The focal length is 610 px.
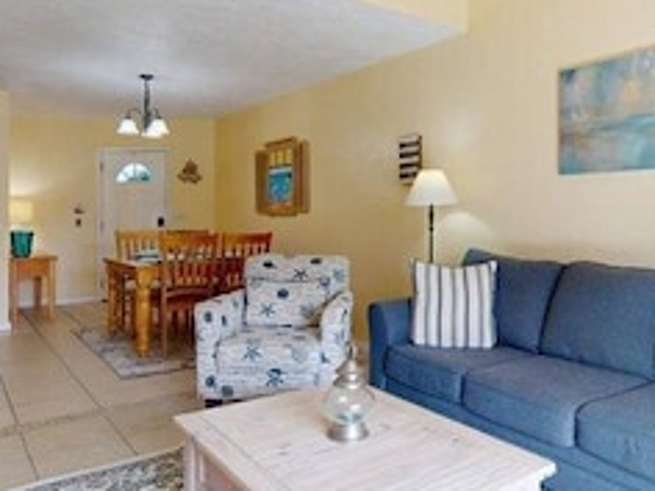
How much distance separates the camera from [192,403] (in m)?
3.61

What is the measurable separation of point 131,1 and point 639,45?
2.74 meters

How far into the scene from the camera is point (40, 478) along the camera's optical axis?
2.73 metres

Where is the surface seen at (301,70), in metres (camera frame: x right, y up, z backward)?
(-0.17, 1.45, -4.99)

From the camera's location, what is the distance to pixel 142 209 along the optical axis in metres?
7.81

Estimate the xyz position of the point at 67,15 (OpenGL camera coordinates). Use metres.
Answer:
(-1.50, 1.39, -3.79)

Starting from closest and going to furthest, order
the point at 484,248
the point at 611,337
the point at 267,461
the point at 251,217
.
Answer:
the point at 267,461
the point at 611,337
the point at 484,248
the point at 251,217

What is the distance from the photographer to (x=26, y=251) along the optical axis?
6979mm

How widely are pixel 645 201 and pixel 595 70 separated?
28.5 inches

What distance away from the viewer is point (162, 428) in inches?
128

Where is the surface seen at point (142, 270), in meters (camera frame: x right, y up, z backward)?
(-1.31, -0.17, -4.74)

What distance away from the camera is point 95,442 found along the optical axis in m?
3.10

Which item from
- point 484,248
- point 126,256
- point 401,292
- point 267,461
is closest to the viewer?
point 267,461

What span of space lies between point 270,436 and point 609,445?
1.12m

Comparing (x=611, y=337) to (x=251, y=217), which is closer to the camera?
(x=611, y=337)

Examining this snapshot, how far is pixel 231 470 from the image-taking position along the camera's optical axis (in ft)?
5.70

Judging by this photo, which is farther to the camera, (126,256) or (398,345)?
(126,256)

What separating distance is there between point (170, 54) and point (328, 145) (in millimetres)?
1477

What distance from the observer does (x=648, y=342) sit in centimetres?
238

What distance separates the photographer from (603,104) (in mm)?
2936

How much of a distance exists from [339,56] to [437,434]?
3.31 meters

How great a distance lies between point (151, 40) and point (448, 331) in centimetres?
287

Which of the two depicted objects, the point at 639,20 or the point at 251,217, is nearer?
the point at 639,20
